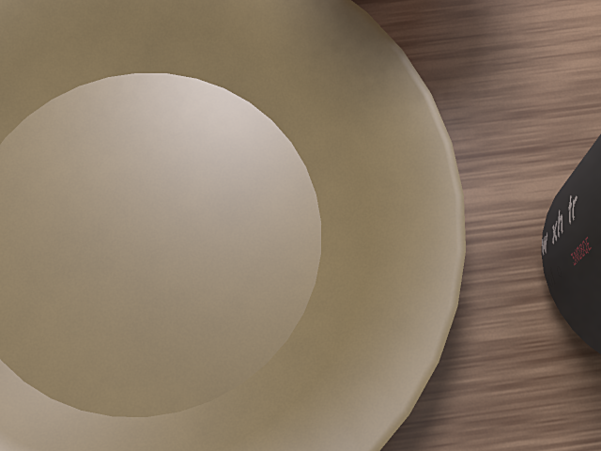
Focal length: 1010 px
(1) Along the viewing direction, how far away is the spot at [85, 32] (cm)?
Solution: About 36 centimetres
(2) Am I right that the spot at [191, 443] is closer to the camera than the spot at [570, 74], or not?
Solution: Yes
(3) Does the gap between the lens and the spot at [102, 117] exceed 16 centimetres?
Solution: Yes
